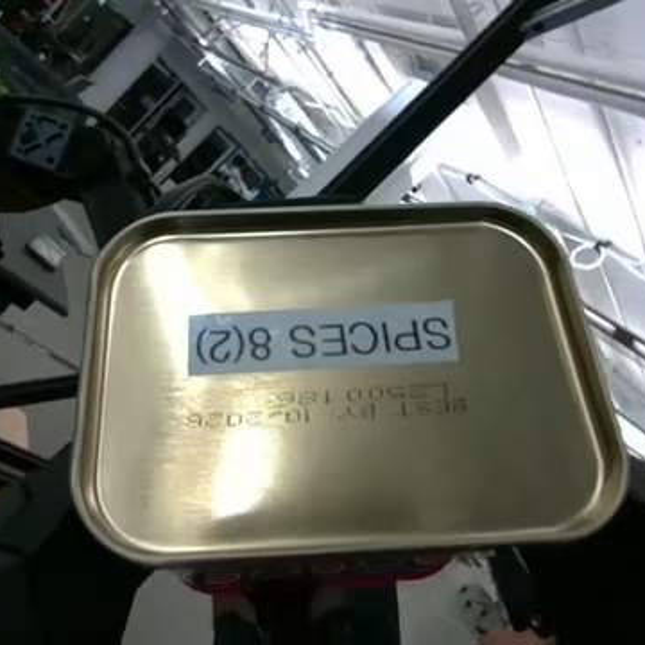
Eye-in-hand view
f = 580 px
**If a gripper can open just wide enough to grasp the tin at pixel column 343, row 396, can it open wide enough to grasp the white sticker at pixel column 395, row 334?**
yes

**If a lidar swept both from the same distance, which of the tin at pixel column 343, row 396 or the white sticker at pixel column 395, row 334 would it hit with more beams?**
the tin

